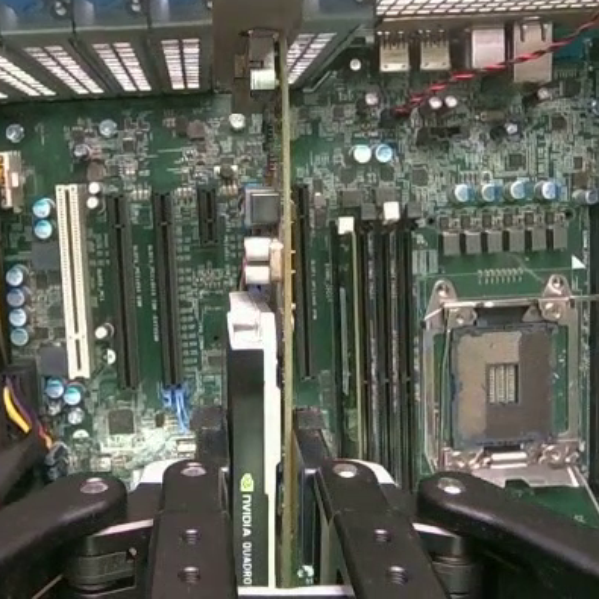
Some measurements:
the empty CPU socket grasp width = 1.9 in
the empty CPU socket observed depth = 11.3 in
